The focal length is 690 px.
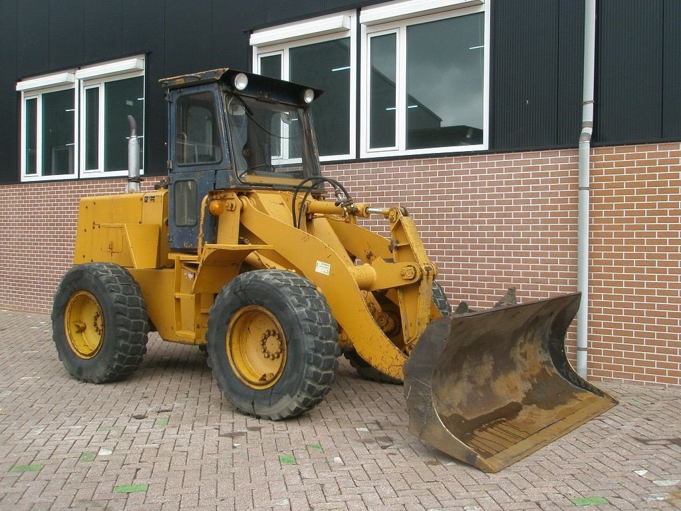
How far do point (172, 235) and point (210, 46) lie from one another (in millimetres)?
4692

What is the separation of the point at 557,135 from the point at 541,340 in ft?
8.10

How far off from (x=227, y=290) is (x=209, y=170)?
4.27 ft

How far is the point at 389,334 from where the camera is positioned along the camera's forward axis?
254 inches

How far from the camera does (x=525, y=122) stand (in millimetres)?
7652

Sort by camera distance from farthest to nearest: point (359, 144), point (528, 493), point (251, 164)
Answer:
point (359, 144) → point (251, 164) → point (528, 493)

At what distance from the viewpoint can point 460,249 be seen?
807 centimetres

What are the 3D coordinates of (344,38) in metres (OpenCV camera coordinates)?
(0.06, -2.89, 9.23)

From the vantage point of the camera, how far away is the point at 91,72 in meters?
11.9

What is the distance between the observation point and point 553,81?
7.48 meters

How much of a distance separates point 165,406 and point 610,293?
454cm

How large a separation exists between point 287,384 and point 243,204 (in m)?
1.79

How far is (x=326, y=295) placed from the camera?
18.8 ft

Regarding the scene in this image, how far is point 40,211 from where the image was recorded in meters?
12.5

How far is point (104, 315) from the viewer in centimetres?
678

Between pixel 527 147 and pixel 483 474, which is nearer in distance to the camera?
pixel 483 474

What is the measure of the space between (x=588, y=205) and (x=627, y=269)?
76 cm

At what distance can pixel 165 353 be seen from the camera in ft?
28.8

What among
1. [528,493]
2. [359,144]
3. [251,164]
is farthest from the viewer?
[359,144]

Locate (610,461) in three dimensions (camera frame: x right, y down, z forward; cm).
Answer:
(185, 141, 476)

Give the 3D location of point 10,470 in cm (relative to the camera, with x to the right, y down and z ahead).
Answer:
(-216, 140, 454)

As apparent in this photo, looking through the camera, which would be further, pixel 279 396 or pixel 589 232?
pixel 589 232

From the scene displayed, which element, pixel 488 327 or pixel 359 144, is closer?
pixel 488 327
